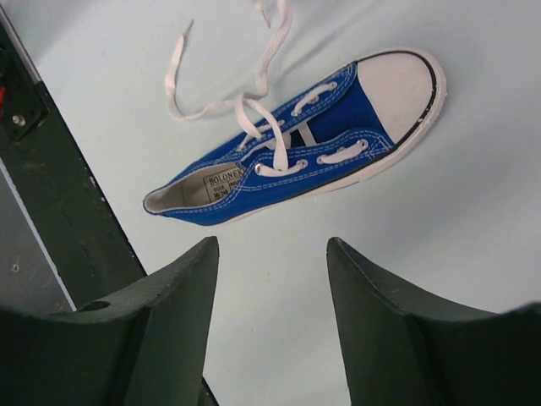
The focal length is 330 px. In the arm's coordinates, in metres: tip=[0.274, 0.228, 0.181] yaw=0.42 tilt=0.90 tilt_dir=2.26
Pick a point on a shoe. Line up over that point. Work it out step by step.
Shoe: pixel (356, 123)
Going straight down, the gripper lands at: (331, 216)
Offset right in the image ≈ 0.027 m
Offset up in the image ≈ 0.075 m
Image right, in the arm's axes = (cos(yaw), sin(yaw)) = (cos(0.42), sin(0.42)) = (0.913, 0.408)
Image up, in the arm's axes = (-sin(yaw), cos(yaw)) = (-0.408, 0.913)
Move = offset right · image right + offset up · image up = 0.027 · (0.913, 0.408) + 0.075 · (-0.408, 0.913) = (-0.006, 0.079) m
New position = tip + move = (0.274, 0.228) + (-0.006, 0.079) = (0.268, 0.307) m
Length of the move = √((-0.006)² + 0.079²) = 0.079 m
Already lined up (within 0.02 m)? 0.079 ≥ 0.02, so no
